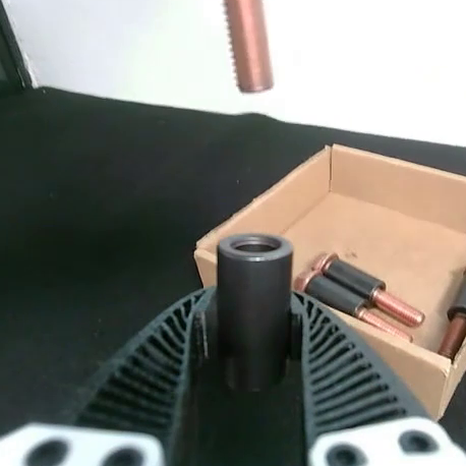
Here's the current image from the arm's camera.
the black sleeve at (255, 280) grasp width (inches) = 0.7
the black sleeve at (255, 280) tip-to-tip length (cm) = 4.2
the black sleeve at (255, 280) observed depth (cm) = 11.5
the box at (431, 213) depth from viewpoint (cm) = 33.2
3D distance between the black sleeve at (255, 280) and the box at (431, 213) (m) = 0.250
